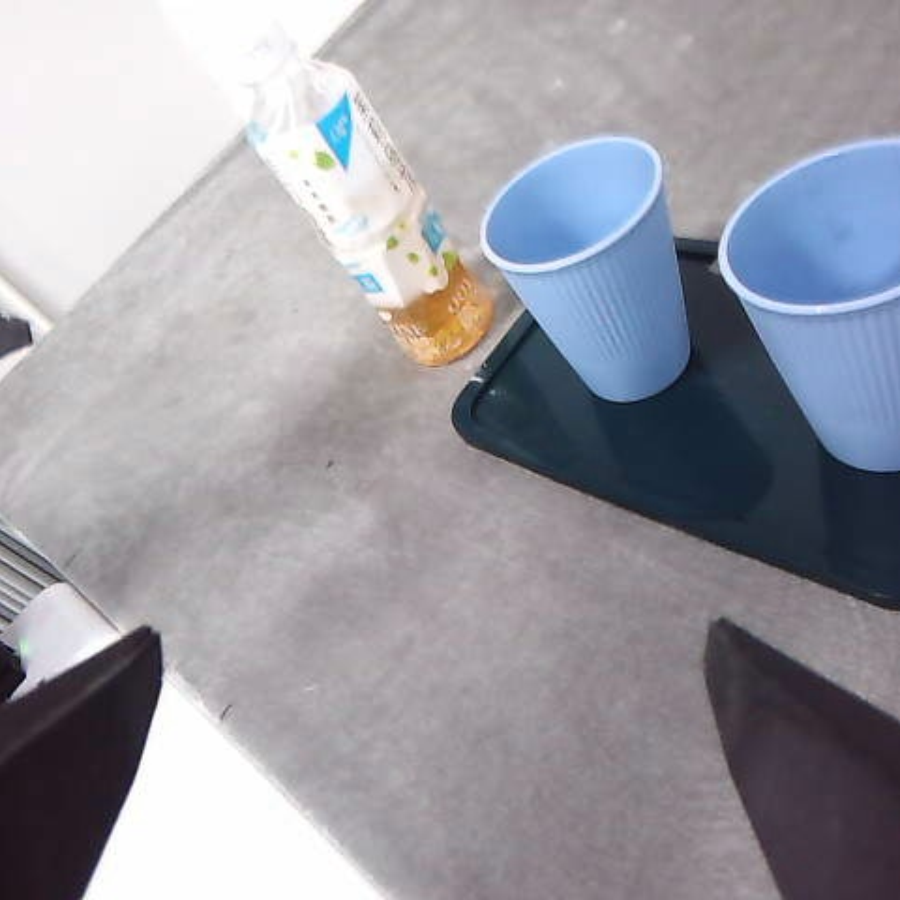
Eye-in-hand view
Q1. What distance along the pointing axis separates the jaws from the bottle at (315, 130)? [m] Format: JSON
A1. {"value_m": 0.316}

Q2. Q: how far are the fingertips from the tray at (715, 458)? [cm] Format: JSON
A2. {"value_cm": 29.0}

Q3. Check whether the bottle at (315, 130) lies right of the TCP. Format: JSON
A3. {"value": false}

